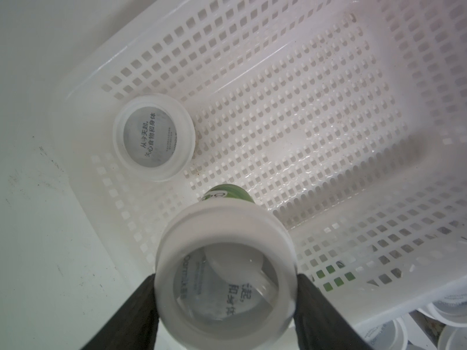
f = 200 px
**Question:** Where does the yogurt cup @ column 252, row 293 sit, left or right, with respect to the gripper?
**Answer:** right

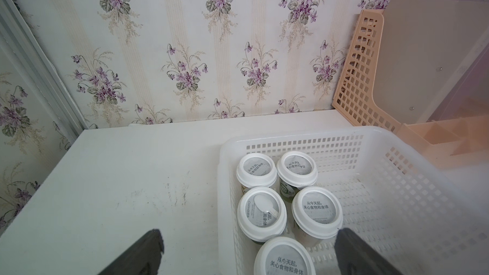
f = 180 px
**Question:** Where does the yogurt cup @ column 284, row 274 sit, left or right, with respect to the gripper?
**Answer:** right

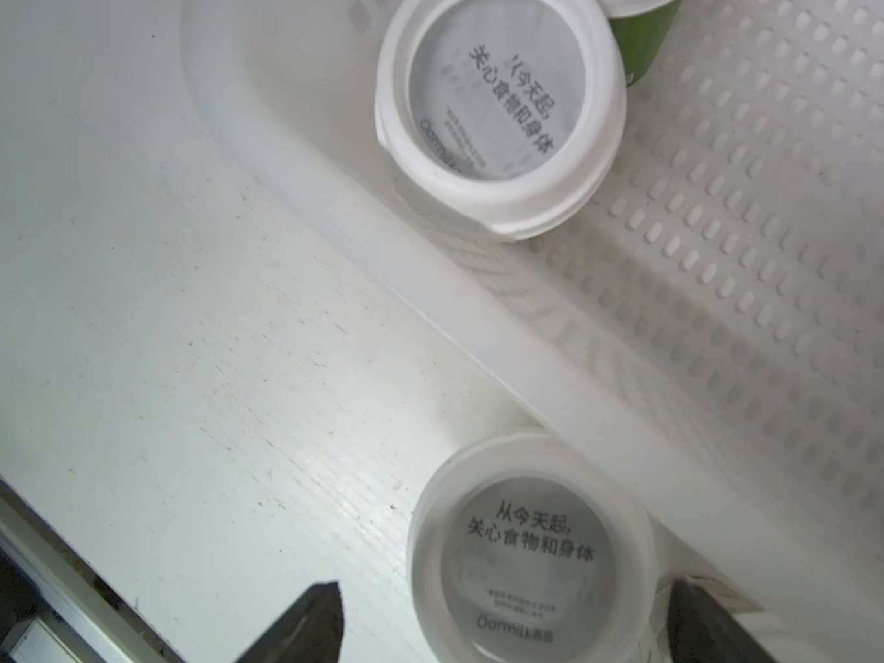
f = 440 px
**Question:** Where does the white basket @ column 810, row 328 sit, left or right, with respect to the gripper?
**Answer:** right

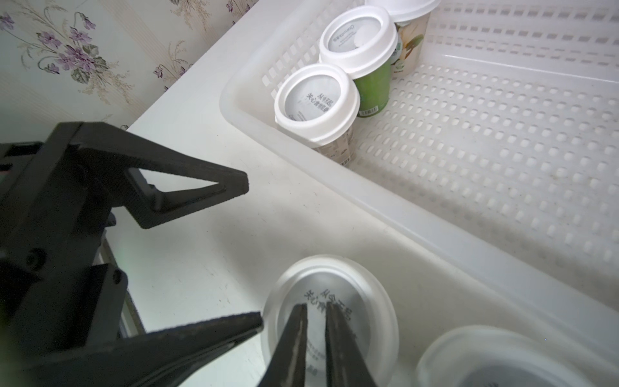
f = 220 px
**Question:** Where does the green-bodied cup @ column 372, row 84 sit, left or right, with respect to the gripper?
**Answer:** right

